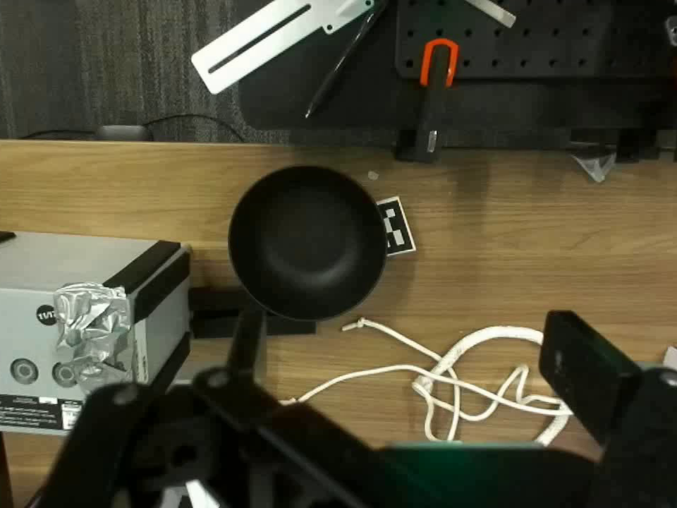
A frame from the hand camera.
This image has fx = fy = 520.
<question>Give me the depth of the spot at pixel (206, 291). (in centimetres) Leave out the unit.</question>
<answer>63.9</answer>
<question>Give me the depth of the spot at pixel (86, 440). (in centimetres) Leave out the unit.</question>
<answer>9.1</answer>
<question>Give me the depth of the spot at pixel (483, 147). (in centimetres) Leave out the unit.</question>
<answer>60.5</answer>
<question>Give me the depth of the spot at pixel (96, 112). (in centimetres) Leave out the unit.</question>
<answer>129.1</answer>
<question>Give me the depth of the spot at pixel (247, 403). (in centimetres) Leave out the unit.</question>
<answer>10.4</answer>
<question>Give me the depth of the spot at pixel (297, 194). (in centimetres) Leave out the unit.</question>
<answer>59.8</answer>
